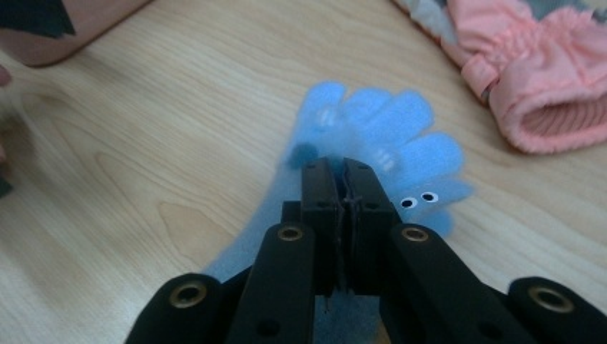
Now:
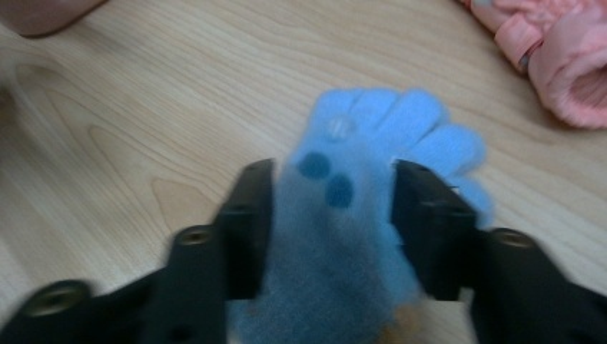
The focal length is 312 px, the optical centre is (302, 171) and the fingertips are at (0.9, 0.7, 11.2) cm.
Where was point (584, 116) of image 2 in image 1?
[534, 144]
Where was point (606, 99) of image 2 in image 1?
[550, 130]
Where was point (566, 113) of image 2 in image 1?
[518, 142]
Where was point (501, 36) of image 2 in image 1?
[466, 72]
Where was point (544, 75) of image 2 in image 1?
[500, 109]
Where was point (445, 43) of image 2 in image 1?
[419, 75]
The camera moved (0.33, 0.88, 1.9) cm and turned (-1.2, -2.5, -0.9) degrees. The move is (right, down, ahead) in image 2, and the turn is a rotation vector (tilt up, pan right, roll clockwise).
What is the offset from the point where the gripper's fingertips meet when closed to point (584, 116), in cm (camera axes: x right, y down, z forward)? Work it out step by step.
Same point in image 1: (534, 144)
Lens distortion: small
With the camera's turn undone = (534, 144) rotated by (1.2, 2.5, 0.9) degrees = (557, 140)
Shift in x = 557 - 584 = -27 px
Pixels from centre = 557 - 302 = 255 px
Depth = (focal length * move right - pixels from centre * move ahead) / shift = (312 * 0.33 - 255 * 1.9) / (-27) = (102.96 - 484.5) / (-27) = -381.54 / (-27) = 14.1 cm
Right of the camera ≈ 12.9 cm
Down from the camera ≈ -2.5 cm
Offset = (right, down, depth) - fingertips = (12.9, -2.5, 14.1) - (0.9, 0.7, 11.2) = (12.0, -3.2, 2.9) cm
Between the fingers? no
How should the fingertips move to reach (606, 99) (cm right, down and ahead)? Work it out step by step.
Same point in image 1: (550, 130)
Lens distortion: small
With the camera's turn undone = (550, 130) rotated by (1.2, 2.5, 0.9) degrees = (575, 126)
Shift in x = 575 - 606 = -31 px
Pixels from centre = 575 - 302 = 273 px
Depth = (focal length * move right - pixels from centre * move ahead) / shift = (312 * 0.33 - 273 * 1.9) / (-31) = (102.96 - 518.7) / (-31) = -415.74 / (-31) = 13.4 cm
Right of the camera = (x - centre x) * depth / focal length = (606 - 302) * 13.4 / 312 = 13.1 cm
Down from the camera = (y - centre y) * depth / focal length = (99 - 171) * 13.4 / 312 = -3.1 cm
Offset = (right, down, depth) - fingertips = (13.1, -3.1, 13.4) - (0.9, 0.7, 11.2) = (12.2, -3.8, 2.2) cm
Between the fingers? no
